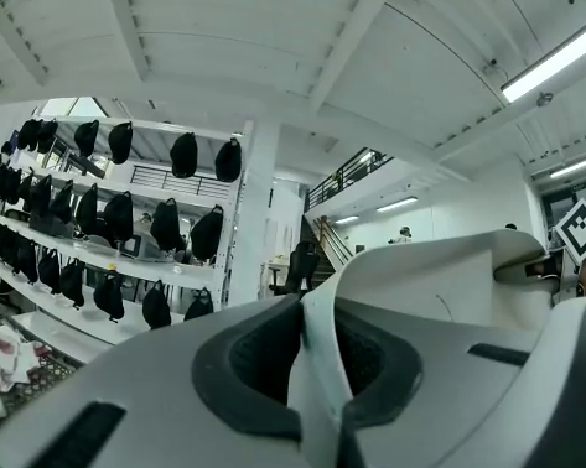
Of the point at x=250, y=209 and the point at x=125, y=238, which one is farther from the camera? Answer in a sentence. When the point at x=125, y=238 and the point at x=250, y=209 are compared by camera distance, the farther is the point at x=250, y=209.
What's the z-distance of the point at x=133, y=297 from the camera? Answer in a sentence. The estimated depth of the point at x=133, y=297 from the camera is 196cm.
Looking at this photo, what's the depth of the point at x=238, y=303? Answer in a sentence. The distance between the lens and the point at x=238, y=303 is 136cm.
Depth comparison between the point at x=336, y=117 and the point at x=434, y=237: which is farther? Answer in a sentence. Looking at the point at x=336, y=117 and the point at x=434, y=237, the one further back is the point at x=434, y=237.
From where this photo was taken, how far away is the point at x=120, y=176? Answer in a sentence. Measured from the camera, the point at x=120, y=176 is 504cm away.
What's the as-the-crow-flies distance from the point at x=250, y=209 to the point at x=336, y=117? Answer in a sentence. The point at x=336, y=117 lies at a distance from the point at x=250, y=209 of about 140cm.
